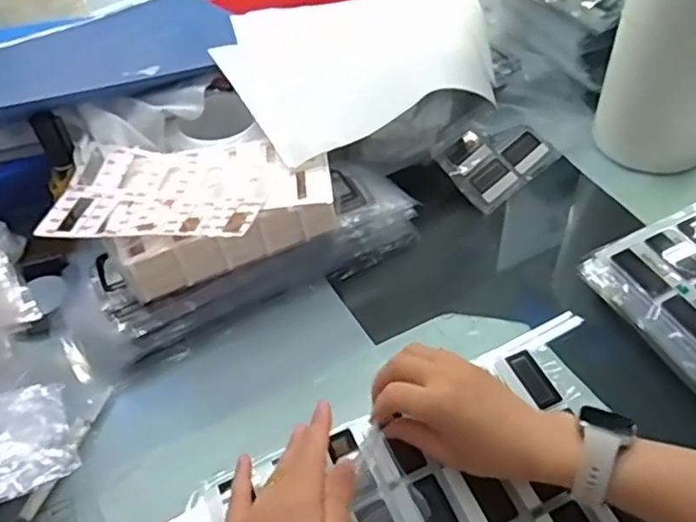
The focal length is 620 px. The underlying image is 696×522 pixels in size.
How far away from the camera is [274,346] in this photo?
0.57 m

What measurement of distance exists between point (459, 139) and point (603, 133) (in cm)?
17.0

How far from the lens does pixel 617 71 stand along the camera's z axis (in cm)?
63.7

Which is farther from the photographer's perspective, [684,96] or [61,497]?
[684,96]

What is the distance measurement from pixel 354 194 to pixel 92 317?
254mm

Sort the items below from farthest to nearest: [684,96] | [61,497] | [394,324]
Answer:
[394,324]
[684,96]
[61,497]

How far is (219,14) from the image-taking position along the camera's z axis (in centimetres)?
77.7

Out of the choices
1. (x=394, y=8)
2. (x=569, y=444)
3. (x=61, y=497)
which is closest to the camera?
(x=569, y=444)

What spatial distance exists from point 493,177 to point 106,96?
0.40 m

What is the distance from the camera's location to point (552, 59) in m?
0.74

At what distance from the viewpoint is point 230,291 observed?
0.56m

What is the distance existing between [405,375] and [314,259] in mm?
177

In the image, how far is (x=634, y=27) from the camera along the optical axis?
0.60 metres

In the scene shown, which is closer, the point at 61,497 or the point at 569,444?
the point at 569,444

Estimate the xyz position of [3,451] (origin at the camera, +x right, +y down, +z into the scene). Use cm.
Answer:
(-23.2, 12.9, 44.5)

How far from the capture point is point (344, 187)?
0.61 m

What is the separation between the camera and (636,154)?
67.3 cm

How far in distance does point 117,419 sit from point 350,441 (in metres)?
0.19

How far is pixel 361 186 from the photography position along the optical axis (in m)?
0.61

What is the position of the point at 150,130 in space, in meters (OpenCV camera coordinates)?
(-0.185, -0.125, 0.605)

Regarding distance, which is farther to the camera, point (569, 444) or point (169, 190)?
point (169, 190)

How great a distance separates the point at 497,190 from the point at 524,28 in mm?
248

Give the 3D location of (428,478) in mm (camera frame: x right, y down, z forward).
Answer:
(61, 160, 454)
